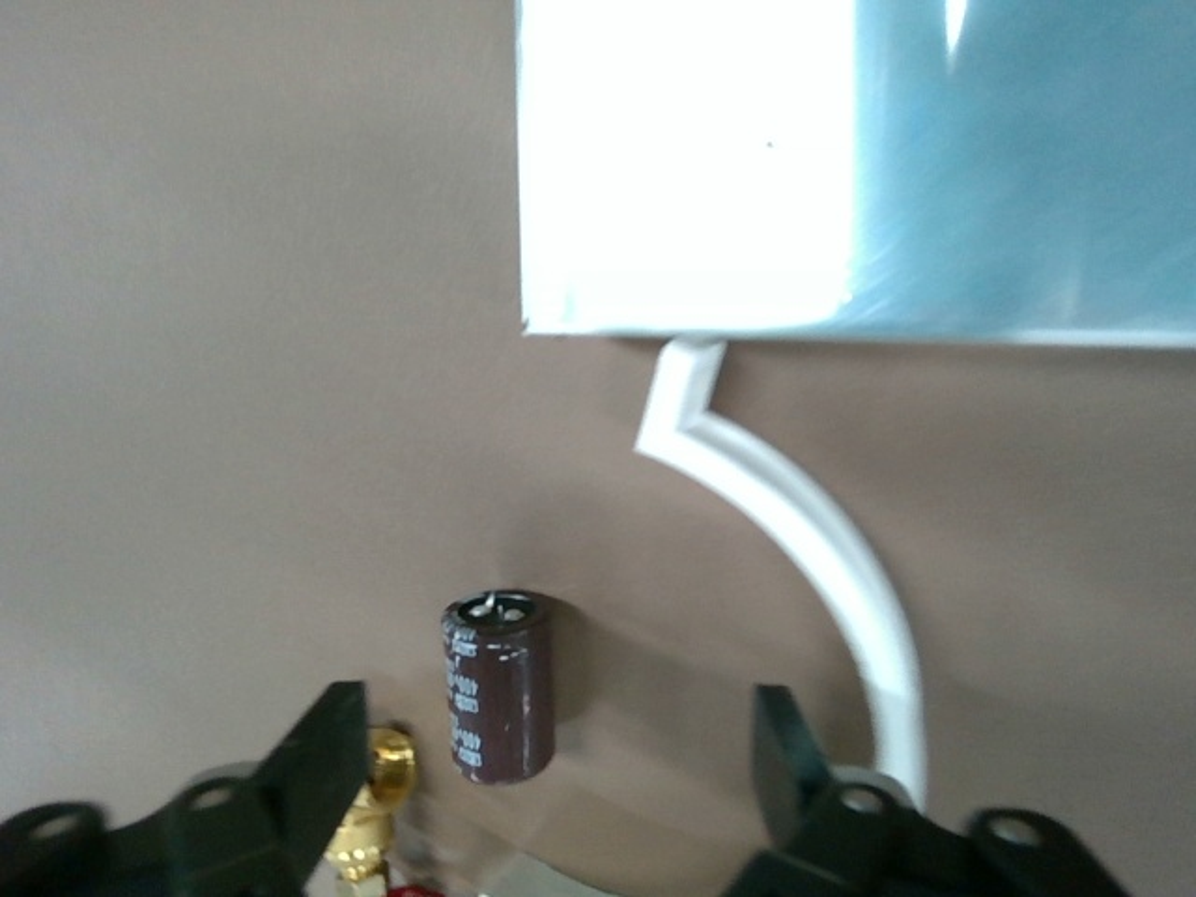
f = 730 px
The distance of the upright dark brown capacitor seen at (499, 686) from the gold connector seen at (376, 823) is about 3.4 inches.
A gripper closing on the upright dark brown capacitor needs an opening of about 1.1 inches.
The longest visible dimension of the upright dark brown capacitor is 2.0 inches.
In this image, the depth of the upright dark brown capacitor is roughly 7.2 inches.
